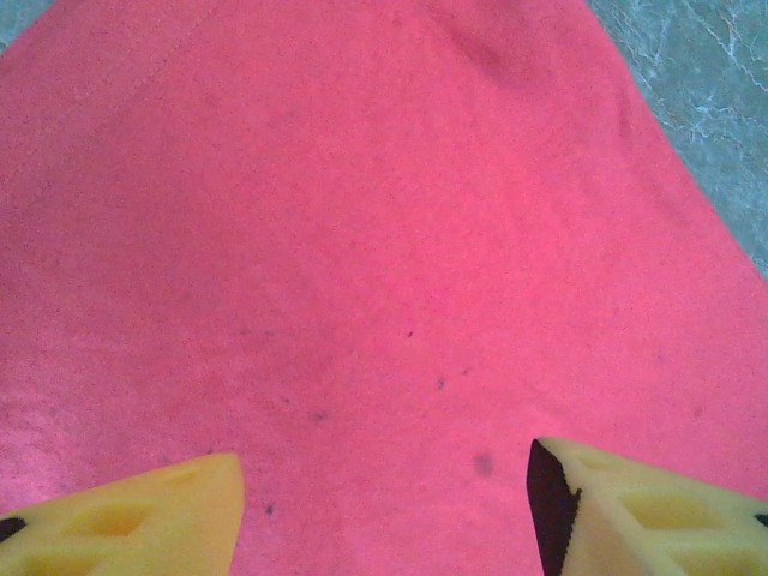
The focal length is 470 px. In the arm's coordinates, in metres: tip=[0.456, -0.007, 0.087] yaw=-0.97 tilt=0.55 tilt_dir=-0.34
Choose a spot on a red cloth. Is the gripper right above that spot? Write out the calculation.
Red cloth: pixel (364, 246)
Spot straight below the gripper: (291, 367)
Gap right in the image ≈ 0.027 m
Gap up in the image ≈ 0.039 m
Image right, in the arm's axes = (cos(yaw), sin(yaw)) = (cos(-0.97), sin(-0.97)) = (0.565, -0.825)
Image up, in the arm's axes = (-sin(yaw), cos(yaw)) = (0.825, 0.565)
Move = gap right × image right + gap up × image up = 0.027 × (0.565, -0.825) + 0.039 × (0.825, 0.565) = (0.047, 0.000) m
New position = tip + move = (0.456, -0.007) + (0.047, 0.000) = (0.503, -0.007) m
Distance to move = √(0.047² + 0.000²) = 0.047 m
Lined up (within 0.02 m)? 0.047 ≥ 0.02, so no
